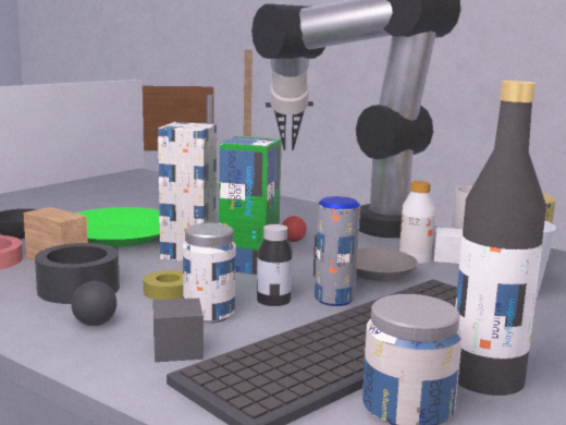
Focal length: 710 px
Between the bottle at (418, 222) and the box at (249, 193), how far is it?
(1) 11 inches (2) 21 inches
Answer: (1)
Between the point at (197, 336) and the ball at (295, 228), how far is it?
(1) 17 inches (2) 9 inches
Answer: (1)
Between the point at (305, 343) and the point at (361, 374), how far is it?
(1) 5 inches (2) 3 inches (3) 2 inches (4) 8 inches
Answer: (2)
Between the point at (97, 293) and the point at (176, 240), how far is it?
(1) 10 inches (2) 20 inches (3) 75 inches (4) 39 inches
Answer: (1)
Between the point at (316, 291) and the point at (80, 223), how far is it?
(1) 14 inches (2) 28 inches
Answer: (1)
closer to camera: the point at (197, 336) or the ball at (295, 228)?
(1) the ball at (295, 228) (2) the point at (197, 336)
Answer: (2)
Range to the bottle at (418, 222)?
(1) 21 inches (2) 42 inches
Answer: (2)
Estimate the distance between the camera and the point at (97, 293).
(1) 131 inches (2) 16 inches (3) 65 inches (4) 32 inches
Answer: (4)
